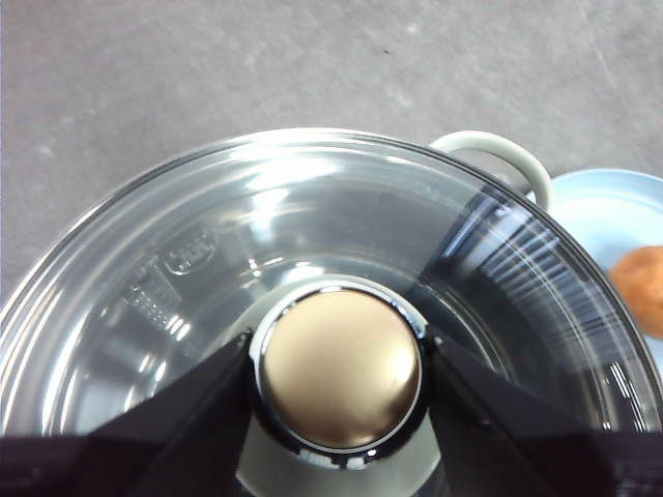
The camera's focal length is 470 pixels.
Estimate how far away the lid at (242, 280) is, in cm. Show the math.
Physical size ≈ 22.4 cm
Edge pixels: (23, 282), (603, 279)
Size in pixels = √((603 − 23)² + (282 − 279)²) = 580 px
Depth = focal length × physical size / size in pixels = 470 × 22.4 / 580 = 18.2 cm
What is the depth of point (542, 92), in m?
0.424
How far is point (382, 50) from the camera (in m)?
0.439
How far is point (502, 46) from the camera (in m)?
0.447
